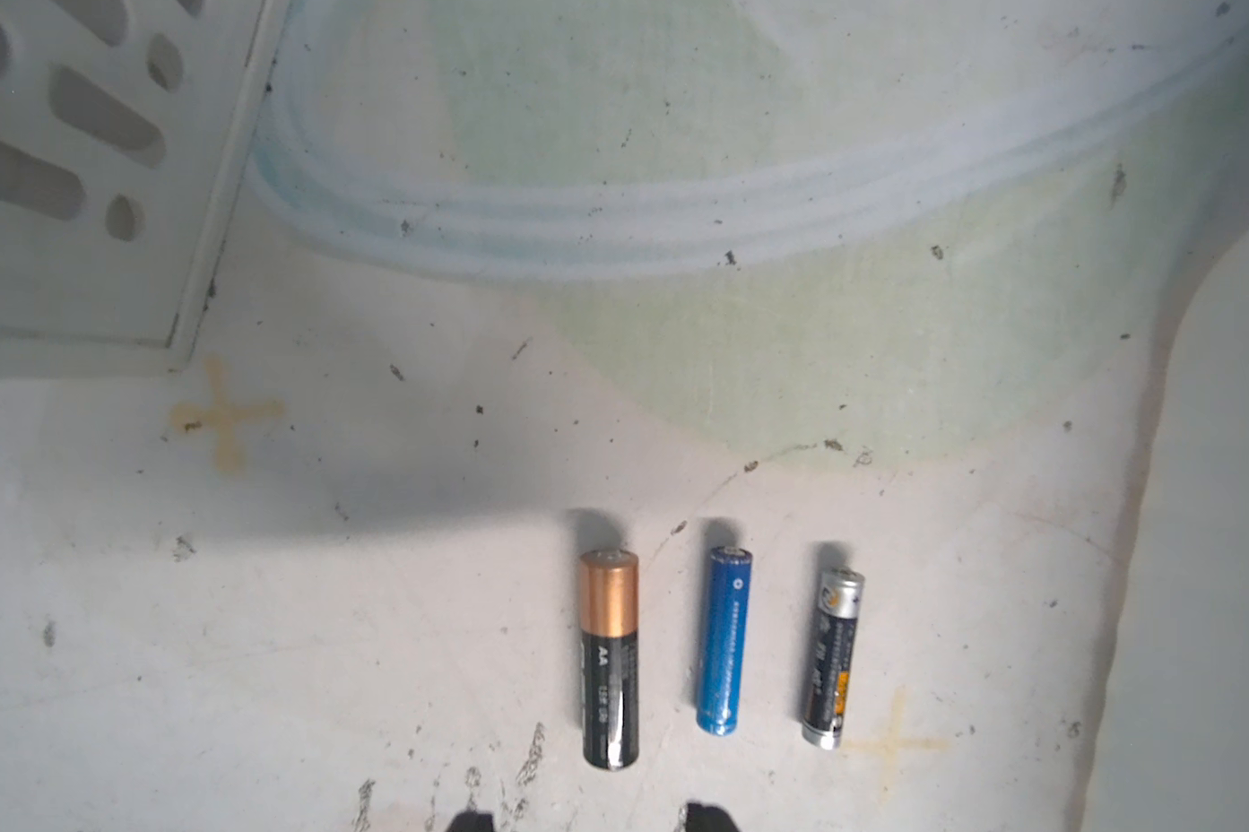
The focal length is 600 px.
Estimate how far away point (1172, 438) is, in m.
0.14
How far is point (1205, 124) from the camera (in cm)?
14.2
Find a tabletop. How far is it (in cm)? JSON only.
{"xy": [121, 691], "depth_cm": 14.3}
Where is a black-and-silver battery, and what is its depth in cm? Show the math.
Location: (833, 661)
Endpoints: (818, 746), (843, 568)
Span in pixels = √((843 - 818)² + (746 - 568)²) = 180 px
True span ≈ 4.3 cm
Distance = focal length · true span / span in pixels = 600 · 4.3 / 180 = 14.3 cm
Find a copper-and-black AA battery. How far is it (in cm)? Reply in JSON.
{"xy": [611, 661], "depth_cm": 14.0}
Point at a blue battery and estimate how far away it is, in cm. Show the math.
Location: (724, 641)
Endpoints: (715, 735), (731, 547)
Span in pixels = √((731 - 715)² + (735 - 547)²) = 189 px
True span ≈ 4.5 cm
Distance = focal length · true span / span in pixels = 600 · 4.5 / 189 = 14.3 cm
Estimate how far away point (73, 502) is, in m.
0.13
